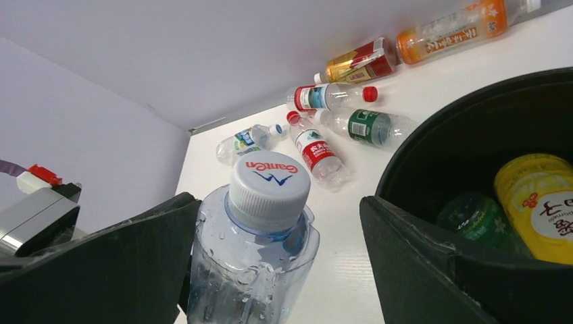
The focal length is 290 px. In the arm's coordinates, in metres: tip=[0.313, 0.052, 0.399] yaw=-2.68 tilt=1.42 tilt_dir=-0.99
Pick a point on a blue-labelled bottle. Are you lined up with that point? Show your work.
Blue-labelled bottle: at (257, 237)
Where the gripper would land if lowered straight down: (446, 277)
Gap right in the image: about -0.003 m
Gap up in the image: about -0.023 m (measured parallel to the ground, though from here the point appears above the landing spot)
Image right, in the arm's axes = (cos(yaw), sin(yaw)) = (cos(-2.68), sin(-2.68)) = (-0.895, -0.445)
Image up, in the arm's axes = (-sin(yaw), cos(yaw)) = (0.445, -0.895)
Move = gap right * image right + gap up * image up = -0.003 * (-0.895, -0.445) + (-0.023) * (0.445, -0.895) = (-0.008, 0.022) m
Goal = tip + move = (0.313, 0.052) + (-0.008, 0.022) = (0.305, 0.074) m
Length of the move = sqrt((-0.008)^2 + 0.022^2) = 0.023 m
Lined up (within 0.02 m)? 0.023 >= 0.02, so no
